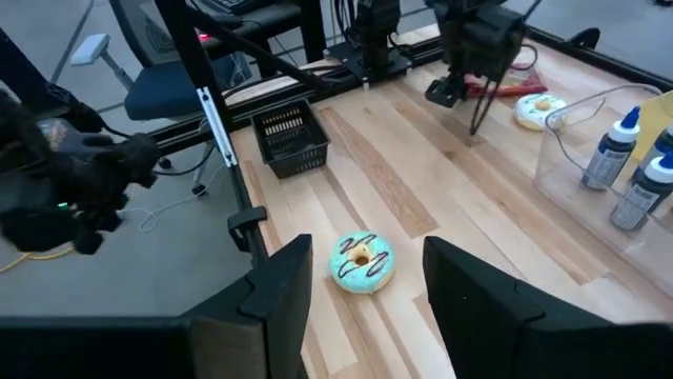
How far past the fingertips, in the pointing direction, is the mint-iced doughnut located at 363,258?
27 centimetres

